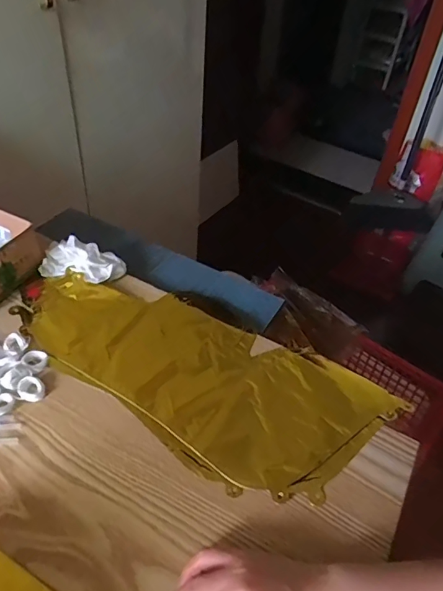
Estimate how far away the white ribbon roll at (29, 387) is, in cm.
46.6
